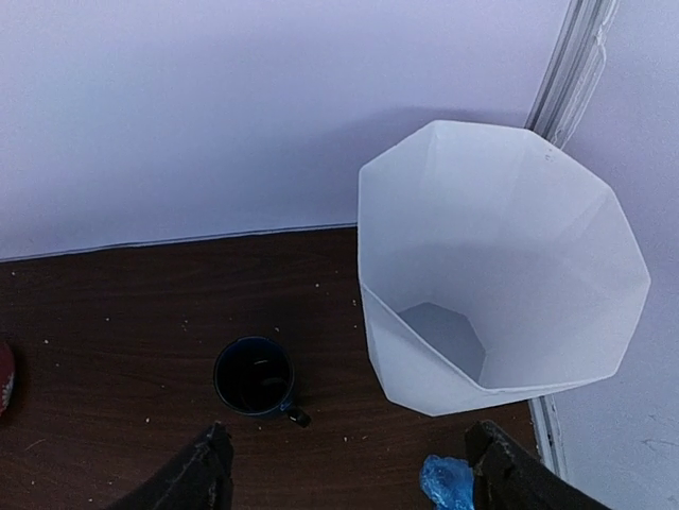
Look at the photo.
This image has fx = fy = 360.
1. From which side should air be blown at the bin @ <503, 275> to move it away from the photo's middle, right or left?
left
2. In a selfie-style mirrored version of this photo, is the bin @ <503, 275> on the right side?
no
